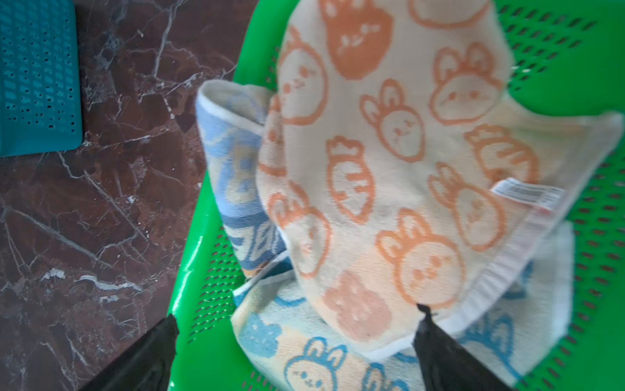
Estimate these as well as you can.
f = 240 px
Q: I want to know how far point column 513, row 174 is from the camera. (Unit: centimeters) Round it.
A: 20 centimeters.
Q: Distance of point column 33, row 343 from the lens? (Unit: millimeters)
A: 355 millimeters.
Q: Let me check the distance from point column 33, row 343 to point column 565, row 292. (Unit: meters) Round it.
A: 0.66 meters.
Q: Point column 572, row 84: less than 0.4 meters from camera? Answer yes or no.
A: Yes.
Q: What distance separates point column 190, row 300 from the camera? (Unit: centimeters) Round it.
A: 19 centimeters.
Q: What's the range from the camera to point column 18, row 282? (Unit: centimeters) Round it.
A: 36 centimeters.
